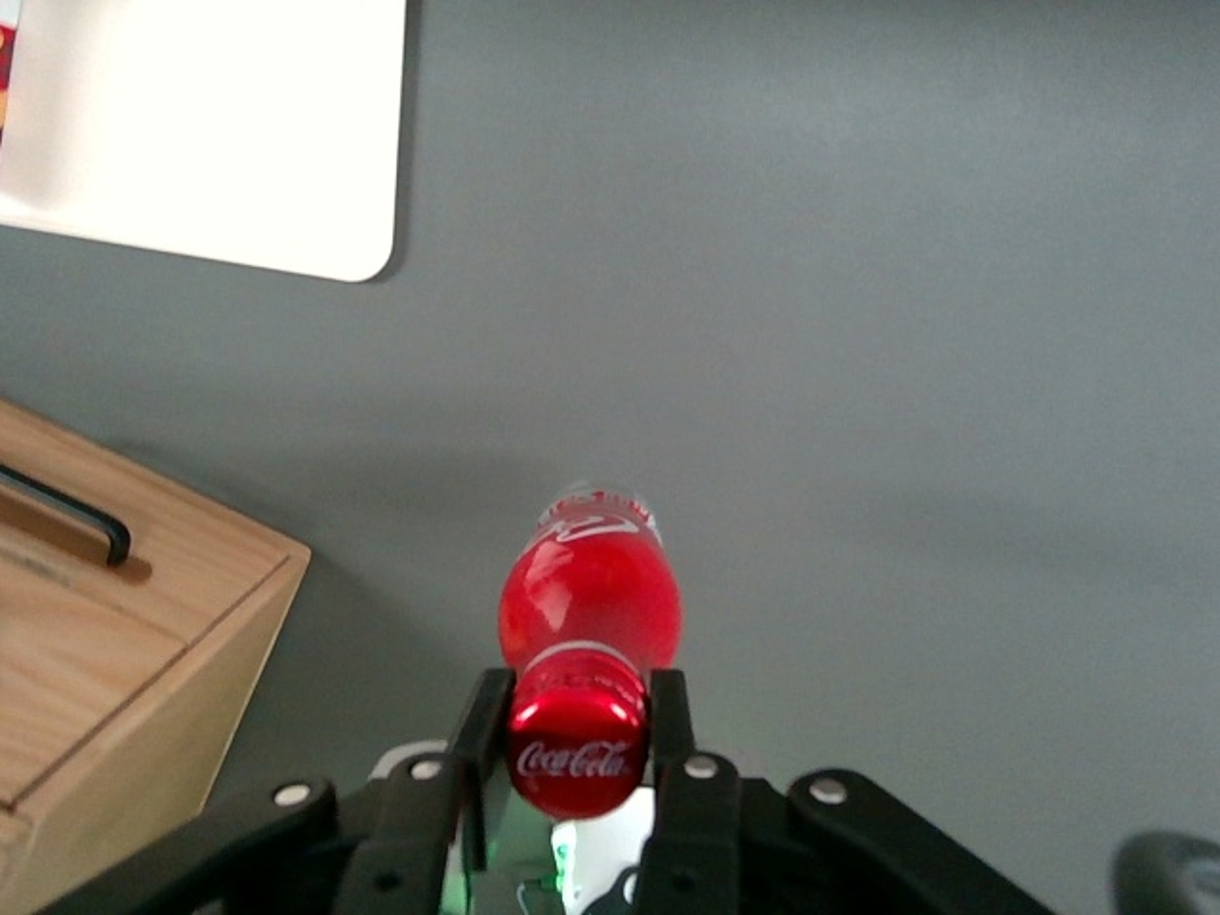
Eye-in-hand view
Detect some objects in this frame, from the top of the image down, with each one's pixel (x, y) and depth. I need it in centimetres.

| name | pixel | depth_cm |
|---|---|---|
| white tray | [246, 132] | 54.1 |
| wooden drawer box | [124, 689] | 43.1 |

